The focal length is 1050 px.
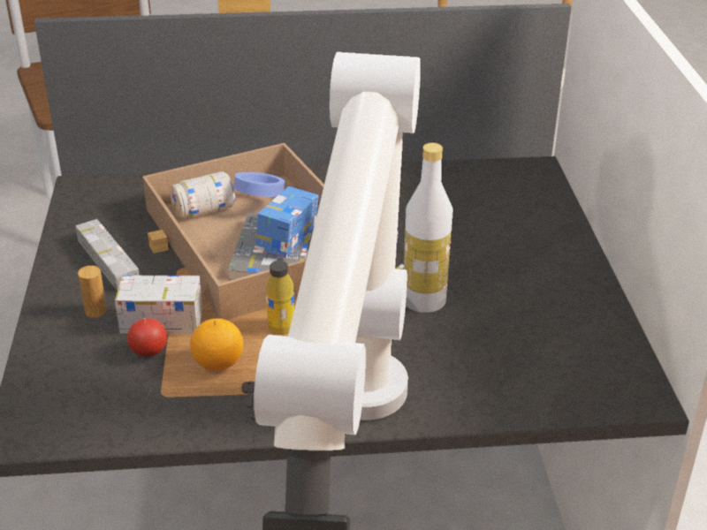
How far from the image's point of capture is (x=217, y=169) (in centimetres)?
209.9

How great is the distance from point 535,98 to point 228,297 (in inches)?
35.16

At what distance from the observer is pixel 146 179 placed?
2.025 metres

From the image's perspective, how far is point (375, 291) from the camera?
4.903 ft

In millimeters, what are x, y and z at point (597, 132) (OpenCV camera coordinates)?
(457, -249, 1970)

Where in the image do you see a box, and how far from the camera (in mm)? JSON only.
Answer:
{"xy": [160, 302], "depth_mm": 1722}

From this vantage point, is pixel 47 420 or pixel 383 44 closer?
pixel 47 420

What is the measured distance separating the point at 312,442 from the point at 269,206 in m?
0.807

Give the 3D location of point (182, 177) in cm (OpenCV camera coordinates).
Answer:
(-33.6, -17.1, 207.2)

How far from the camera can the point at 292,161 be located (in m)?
2.116

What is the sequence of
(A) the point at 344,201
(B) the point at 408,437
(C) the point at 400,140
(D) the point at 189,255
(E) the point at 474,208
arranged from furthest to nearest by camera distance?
1. (E) the point at 474,208
2. (D) the point at 189,255
3. (B) the point at 408,437
4. (C) the point at 400,140
5. (A) the point at 344,201

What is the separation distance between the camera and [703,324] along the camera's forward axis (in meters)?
1.527

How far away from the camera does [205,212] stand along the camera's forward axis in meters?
2.033

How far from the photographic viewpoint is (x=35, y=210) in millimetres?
3388

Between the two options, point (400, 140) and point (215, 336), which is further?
point (215, 336)

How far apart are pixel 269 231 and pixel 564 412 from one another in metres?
0.608

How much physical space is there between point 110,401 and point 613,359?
804mm

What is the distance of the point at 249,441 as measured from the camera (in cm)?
155.7
